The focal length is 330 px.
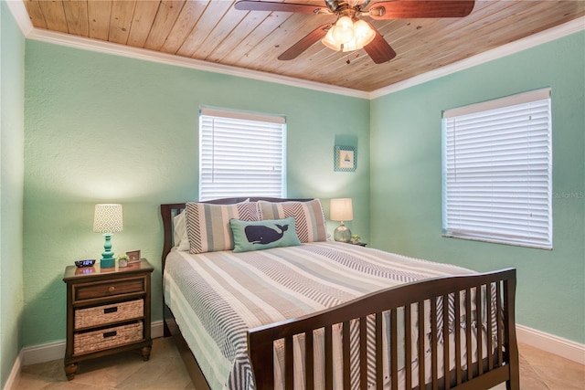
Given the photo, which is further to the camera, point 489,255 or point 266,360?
point 489,255

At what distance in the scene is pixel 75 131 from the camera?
260cm

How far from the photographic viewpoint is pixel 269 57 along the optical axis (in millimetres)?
3020

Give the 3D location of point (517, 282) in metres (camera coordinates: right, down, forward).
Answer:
(1.88, 0.73, 2.77)

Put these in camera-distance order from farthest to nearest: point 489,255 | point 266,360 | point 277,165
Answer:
point 277,165, point 489,255, point 266,360

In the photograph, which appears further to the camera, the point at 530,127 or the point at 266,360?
the point at 530,127

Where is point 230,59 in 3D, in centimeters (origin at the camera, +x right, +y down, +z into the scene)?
(-57, -126, 309)

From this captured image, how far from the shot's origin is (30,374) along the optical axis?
229cm

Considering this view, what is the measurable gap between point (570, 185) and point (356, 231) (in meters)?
2.13

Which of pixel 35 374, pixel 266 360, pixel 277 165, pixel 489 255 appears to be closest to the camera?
pixel 266 360

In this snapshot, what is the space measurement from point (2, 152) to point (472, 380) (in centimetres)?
276

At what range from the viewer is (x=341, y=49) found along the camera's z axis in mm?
1952

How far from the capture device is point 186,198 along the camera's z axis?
3057 millimetres

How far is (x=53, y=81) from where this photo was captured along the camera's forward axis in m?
2.52

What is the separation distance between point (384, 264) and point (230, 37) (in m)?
2.06

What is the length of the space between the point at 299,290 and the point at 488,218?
224cm

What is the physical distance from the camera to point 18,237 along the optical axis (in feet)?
7.55

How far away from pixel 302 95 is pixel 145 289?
2491 millimetres

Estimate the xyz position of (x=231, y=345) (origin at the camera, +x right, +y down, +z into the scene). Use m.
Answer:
(-0.22, 0.56, 1.23)

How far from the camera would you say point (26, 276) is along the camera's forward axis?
2.45 m

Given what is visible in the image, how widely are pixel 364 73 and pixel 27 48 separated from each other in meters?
2.89

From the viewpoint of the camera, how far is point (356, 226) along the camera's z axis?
13.5 ft
